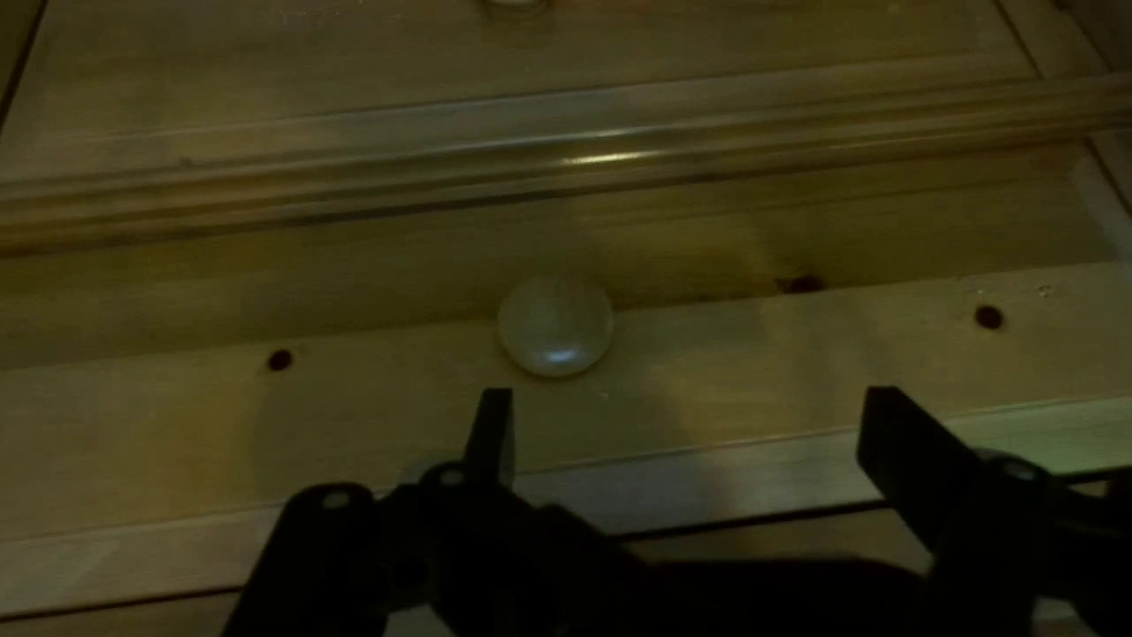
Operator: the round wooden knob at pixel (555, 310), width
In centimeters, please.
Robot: 4 cm
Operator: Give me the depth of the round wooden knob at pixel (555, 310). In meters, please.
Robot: 0.24 m
